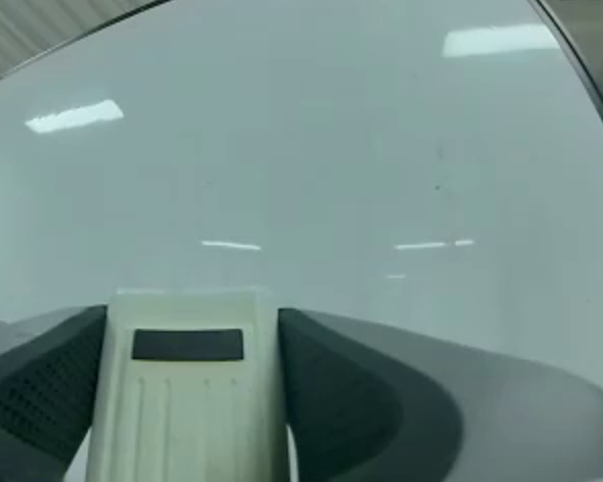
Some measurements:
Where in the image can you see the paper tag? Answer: The camera can't see the paper tag from here.
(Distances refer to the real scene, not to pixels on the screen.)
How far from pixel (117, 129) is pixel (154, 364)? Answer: roughly 30.5cm
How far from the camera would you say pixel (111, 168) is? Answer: roughly 27.2cm
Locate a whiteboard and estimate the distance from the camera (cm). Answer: (368, 152), 23.1cm
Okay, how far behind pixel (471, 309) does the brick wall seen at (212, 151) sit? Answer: I don't see the brick wall anywhere in the frame.
